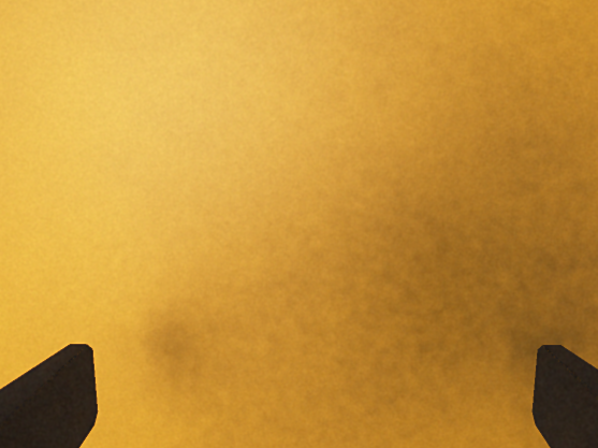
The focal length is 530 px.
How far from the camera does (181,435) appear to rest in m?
0.133

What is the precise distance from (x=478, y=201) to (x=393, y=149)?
2.3 centimetres

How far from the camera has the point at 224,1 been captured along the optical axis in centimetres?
11.3

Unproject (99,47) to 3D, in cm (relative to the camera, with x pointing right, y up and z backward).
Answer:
(-4.3, 3.8, -11.6)

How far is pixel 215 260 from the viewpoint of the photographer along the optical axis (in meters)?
0.124

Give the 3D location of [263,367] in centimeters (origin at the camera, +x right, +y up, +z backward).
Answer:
(-0.8, -3.4, -12.9)

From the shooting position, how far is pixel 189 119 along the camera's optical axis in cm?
11.8

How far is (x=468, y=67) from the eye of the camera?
0.371ft

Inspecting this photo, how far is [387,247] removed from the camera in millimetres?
122

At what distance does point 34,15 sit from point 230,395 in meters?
0.096

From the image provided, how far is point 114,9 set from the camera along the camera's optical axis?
0.374ft

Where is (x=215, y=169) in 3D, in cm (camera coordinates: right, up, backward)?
(-1.9, 1.2, -12.0)

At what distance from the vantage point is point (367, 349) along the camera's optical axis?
12.7 cm

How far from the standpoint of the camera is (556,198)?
0.118 metres
